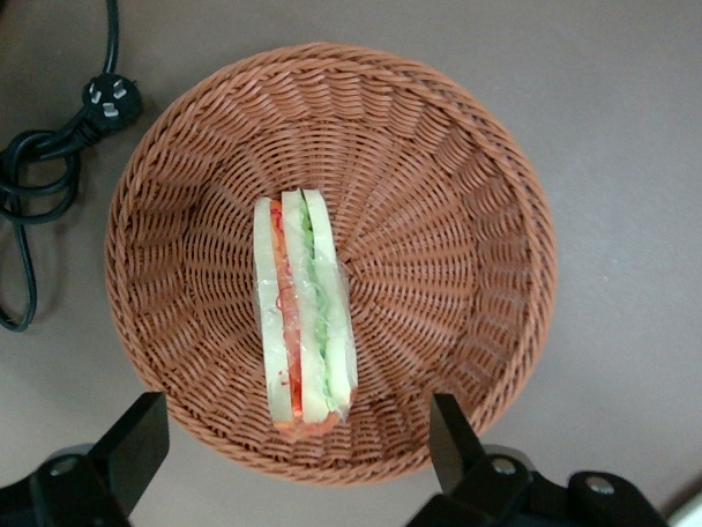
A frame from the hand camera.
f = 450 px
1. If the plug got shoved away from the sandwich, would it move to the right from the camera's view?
No
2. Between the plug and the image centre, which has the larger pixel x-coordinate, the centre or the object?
The centre
